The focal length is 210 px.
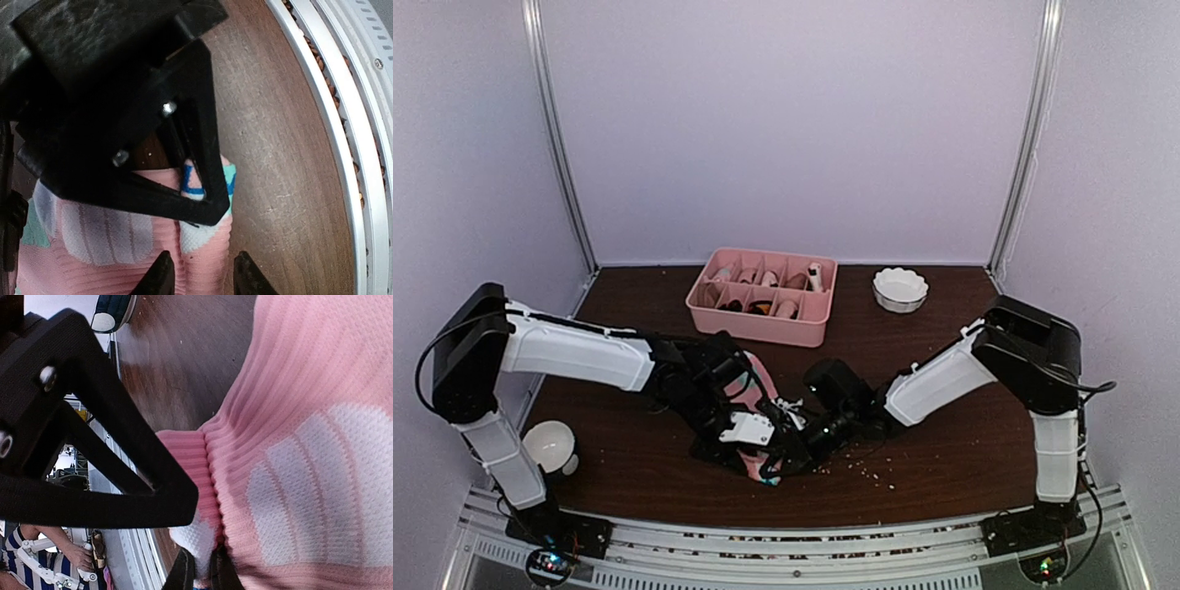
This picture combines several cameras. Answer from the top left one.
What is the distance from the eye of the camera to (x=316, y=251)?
119 millimetres

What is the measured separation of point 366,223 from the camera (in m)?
0.120

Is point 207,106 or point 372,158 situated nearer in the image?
point 207,106

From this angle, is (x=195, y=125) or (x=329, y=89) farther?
(x=329, y=89)

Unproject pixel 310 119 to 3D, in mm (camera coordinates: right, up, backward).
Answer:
(72, 23, -124)

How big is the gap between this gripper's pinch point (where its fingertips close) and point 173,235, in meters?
0.023

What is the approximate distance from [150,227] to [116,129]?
0.228 ft

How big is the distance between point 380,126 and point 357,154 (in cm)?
3.8

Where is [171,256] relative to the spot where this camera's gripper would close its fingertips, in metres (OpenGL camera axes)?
(-0.018, -0.004, -0.011)

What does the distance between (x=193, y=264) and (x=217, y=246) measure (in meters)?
0.016

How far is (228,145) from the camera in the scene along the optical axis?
0.123m

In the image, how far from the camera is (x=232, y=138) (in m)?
0.123

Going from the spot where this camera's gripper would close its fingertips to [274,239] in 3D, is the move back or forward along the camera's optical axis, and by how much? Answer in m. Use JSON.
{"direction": "forward", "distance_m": 0.026}

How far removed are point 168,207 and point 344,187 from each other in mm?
123

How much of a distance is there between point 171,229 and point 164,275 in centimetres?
3.1

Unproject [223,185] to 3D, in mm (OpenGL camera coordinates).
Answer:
(10, -15, -95)

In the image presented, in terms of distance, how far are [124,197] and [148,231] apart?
0.051 meters

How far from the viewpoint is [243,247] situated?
11.9 centimetres

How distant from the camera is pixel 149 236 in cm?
10.2

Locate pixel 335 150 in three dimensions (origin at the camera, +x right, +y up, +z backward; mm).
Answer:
(92, 2, -123)

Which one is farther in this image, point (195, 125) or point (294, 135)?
point (294, 135)

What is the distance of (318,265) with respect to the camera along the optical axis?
0.118 m

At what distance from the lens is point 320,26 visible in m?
0.128

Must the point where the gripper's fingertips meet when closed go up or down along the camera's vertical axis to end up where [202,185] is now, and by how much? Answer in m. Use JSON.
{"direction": "up", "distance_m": 0.038}

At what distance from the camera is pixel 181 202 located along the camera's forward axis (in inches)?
3.16
